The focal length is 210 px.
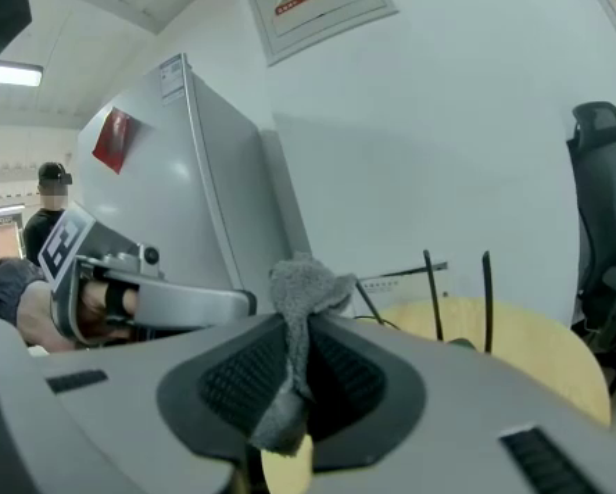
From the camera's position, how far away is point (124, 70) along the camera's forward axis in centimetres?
113.7

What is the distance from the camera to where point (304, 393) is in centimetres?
10.9

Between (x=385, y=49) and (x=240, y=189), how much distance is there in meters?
0.642

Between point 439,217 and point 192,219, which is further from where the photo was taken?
point 439,217

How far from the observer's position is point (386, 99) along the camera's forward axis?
1.675ft

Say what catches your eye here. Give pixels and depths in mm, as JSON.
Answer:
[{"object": "small grey cloth", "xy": [303, 289], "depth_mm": 113}]

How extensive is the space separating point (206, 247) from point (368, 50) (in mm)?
746

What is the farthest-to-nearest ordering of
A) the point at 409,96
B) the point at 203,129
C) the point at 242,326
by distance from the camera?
the point at 409,96 > the point at 203,129 > the point at 242,326

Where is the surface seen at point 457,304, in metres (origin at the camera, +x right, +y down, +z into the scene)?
(0.407, 0.172, 0.517)

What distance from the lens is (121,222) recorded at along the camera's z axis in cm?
46.0

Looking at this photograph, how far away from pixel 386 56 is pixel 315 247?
673 millimetres

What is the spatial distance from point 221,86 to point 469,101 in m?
1.225

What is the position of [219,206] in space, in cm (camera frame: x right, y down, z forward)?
(-20.3, -9.0, 45.2)

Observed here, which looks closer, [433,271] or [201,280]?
[201,280]

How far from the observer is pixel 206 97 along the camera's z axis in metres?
0.435

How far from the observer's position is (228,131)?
55.3cm

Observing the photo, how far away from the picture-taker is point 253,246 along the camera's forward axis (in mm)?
599

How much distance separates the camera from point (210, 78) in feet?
3.074
